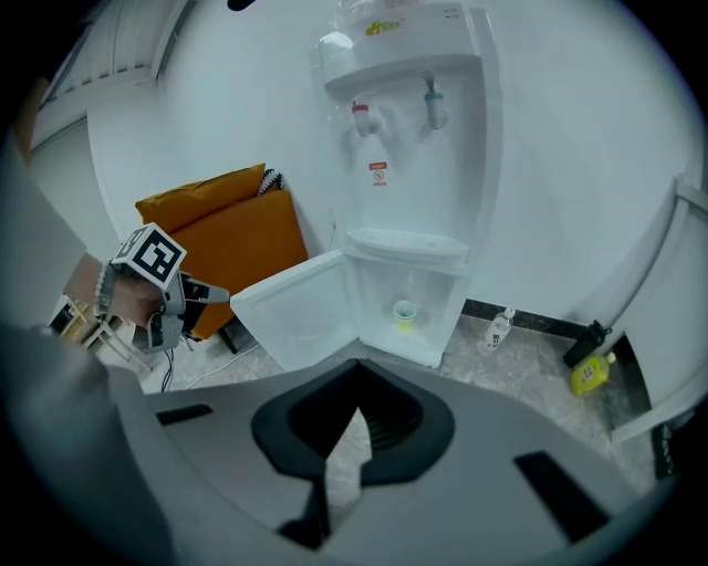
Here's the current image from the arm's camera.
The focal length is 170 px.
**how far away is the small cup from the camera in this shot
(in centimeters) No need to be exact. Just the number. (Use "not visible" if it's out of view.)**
54

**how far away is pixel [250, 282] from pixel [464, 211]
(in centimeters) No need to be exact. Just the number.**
77

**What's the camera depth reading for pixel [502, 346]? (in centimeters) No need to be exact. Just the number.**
51

